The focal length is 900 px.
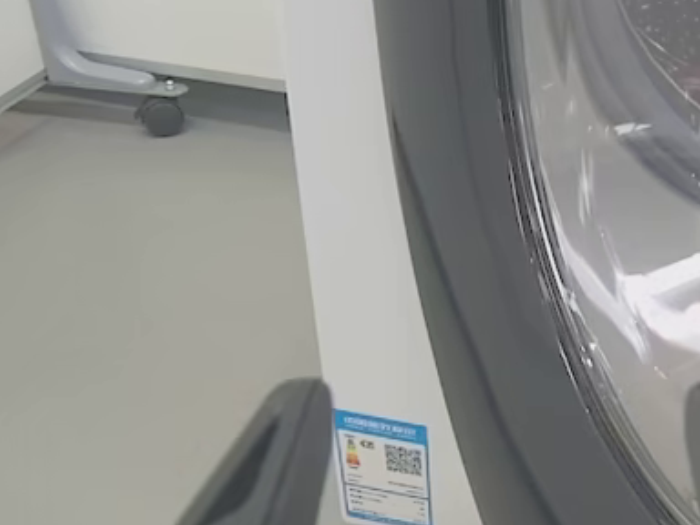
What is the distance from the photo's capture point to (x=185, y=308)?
92.0cm

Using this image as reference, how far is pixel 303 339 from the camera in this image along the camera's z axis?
862 mm

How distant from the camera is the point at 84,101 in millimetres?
1259

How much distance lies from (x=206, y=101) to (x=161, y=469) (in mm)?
600

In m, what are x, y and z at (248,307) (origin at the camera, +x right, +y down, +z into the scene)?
(-0.095, 0.046, 0.913)

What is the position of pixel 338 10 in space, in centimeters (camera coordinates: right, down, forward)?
(-0.4, -11.7, 42.1)

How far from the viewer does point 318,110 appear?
0.46m

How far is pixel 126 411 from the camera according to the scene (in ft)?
2.68

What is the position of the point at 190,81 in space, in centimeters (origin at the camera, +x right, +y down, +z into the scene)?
(-20.0, -23.3, 120.4)

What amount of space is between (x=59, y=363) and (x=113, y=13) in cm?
50.8

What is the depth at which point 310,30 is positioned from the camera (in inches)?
17.06

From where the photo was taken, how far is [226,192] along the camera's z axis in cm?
108.6

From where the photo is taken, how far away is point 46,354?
88.8 cm

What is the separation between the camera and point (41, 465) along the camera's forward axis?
0.77m
